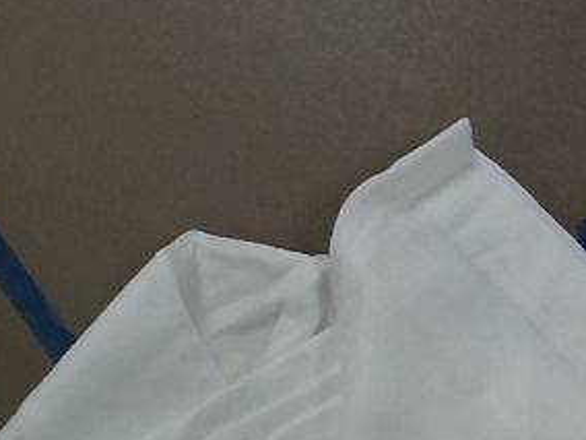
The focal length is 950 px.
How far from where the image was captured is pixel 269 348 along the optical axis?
10.74 inches

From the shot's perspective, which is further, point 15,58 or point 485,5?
point 15,58

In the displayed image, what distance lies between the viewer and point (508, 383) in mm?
256

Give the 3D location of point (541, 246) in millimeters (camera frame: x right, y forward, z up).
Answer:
(67, 266, -7)

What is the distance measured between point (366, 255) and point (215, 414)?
6.2 cm

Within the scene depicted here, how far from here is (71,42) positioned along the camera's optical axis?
0.318 metres

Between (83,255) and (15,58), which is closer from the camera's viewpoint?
(83,255)

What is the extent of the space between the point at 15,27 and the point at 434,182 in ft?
0.508

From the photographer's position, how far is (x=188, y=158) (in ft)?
0.978

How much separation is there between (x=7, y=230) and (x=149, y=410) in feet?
0.258

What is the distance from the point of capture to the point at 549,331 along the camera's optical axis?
10.17 inches

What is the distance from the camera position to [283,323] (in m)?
0.274

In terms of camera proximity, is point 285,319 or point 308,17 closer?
point 285,319

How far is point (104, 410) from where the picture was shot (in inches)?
10.80

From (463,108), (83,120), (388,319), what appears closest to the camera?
(388,319)

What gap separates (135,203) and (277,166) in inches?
1.83

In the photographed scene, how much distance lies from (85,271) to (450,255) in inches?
4.37

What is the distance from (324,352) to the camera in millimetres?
268

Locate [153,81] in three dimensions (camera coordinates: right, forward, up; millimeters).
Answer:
(-45, 308, 45)

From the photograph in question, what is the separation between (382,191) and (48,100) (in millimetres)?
117

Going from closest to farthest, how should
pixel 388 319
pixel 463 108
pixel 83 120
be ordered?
1. pixel 388 319
2. pixel 463 108
3. pixel 83 120

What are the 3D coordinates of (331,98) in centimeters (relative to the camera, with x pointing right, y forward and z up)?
(1.2, 29.5, 3.7)

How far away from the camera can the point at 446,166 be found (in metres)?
0.277
